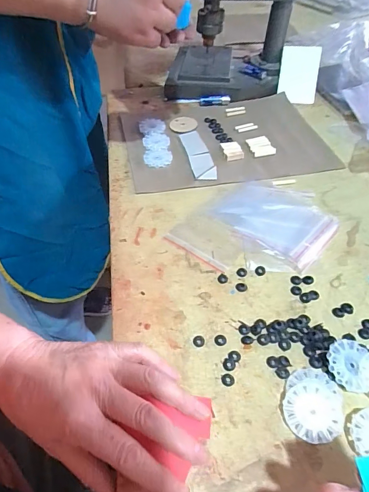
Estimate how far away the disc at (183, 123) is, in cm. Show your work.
Endpoints: (168, 126), (197, 122)
Physical span ≈ 4.5 cm
Span in the image = √((197 - 168)² + (126 - 122)²) = 29 px
Focal length ≈ 350 px
Distance = focal length · physical span / span in the image = 350 · 4.5 / 29 = 54.3 cm
